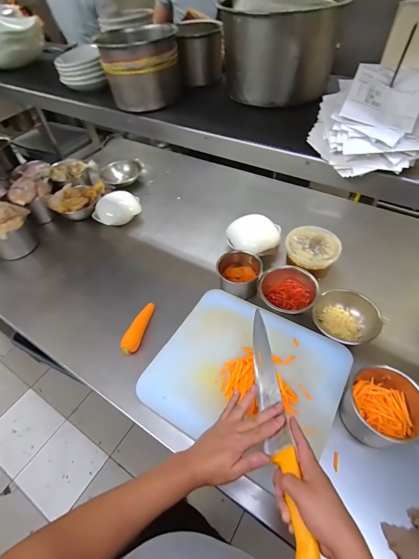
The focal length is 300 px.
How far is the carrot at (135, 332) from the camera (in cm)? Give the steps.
Edges: (150, 303), (124, 354)
Real span ≈ 15.0 cm
Span in pixels = √((150 - 124)² + (354 - 303)²) = 57 px
Depth = focal length · real span / span in pixels = 300 · 15.0 / 57 = 78.9 cm
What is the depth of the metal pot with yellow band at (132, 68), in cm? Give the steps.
Edges: (137, 26), (137, 113)
Real span ≈ 14.8 cm
Span in pixels = 113 - 26 = 87 px
Depth = focal length · real span / span in pixels = 300 · 14.8 / 87 = 51.0 cm
